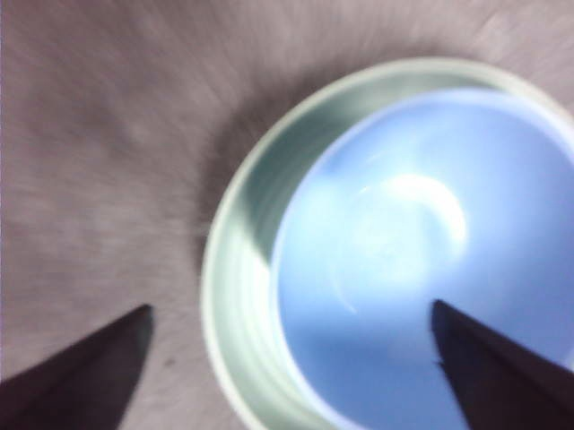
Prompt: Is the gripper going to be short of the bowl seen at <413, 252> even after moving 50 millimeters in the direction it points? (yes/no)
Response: yes

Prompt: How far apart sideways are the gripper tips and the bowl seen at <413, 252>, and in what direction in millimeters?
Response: 59 right

